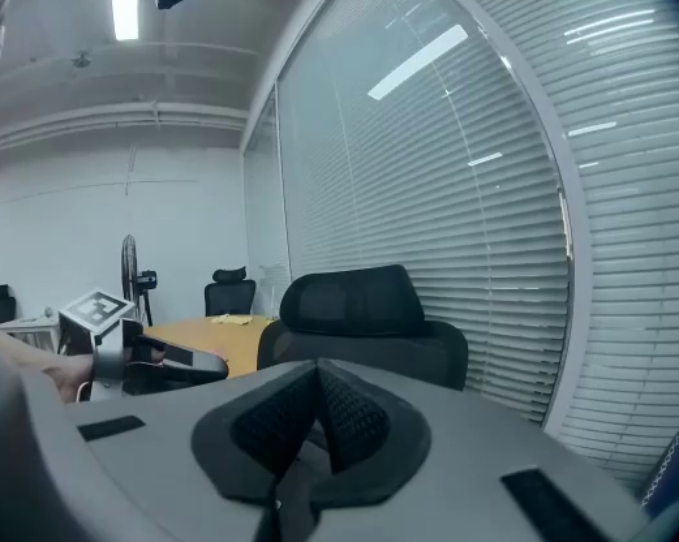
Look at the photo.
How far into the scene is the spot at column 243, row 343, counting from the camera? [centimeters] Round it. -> Maybe 71 centimeters.
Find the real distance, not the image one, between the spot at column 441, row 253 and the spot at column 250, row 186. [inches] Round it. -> About 69 inches apart.
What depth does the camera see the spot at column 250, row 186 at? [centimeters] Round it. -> The camera is 163 centimeters from the spot at column 250, row 186.
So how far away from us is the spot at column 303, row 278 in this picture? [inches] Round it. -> The depth is 21 inches.
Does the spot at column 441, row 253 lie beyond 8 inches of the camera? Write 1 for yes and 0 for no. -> 1
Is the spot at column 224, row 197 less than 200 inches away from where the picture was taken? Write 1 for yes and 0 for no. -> 1
